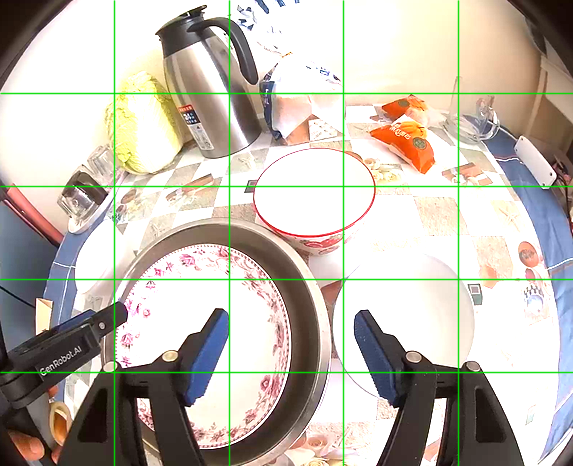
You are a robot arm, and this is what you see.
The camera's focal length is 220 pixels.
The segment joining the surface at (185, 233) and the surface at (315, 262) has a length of 13.6 centimetres.
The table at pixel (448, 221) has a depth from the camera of 21.1 centimetres.
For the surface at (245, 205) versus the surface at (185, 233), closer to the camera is the surface at (185, 233).
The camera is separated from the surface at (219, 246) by 18.8 centimetres.
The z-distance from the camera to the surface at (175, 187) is 34.8 centimetres.
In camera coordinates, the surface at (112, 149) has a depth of 30.4 centimetres.
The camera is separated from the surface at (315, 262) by 22.0 centimetres.
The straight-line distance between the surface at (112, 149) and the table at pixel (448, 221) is 54.7 centimetres.
